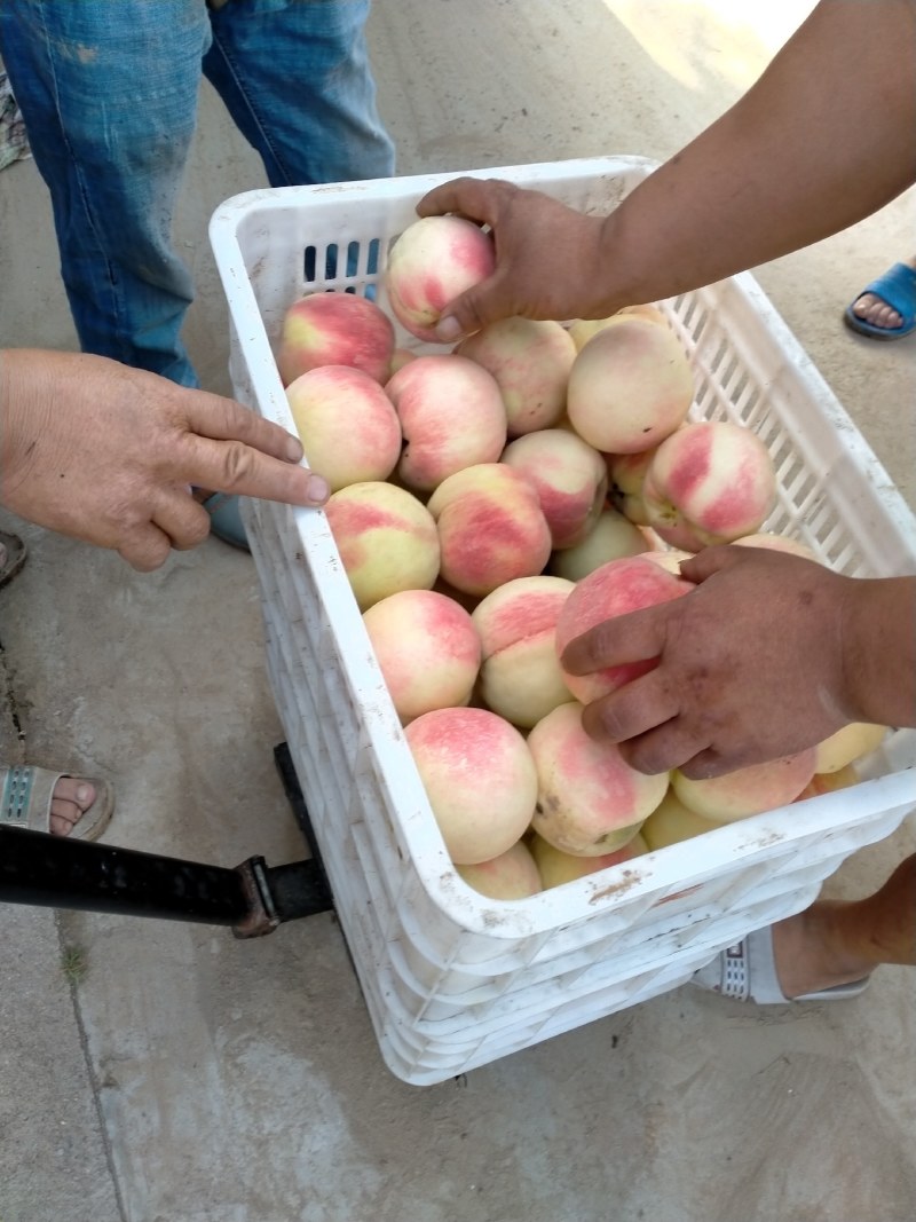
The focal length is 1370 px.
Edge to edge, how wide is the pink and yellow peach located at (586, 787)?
around 3.3 inches
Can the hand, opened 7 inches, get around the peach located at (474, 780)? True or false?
true
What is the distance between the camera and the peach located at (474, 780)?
around 29.7 inches
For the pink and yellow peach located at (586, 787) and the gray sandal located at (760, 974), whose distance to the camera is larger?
the gray sandal
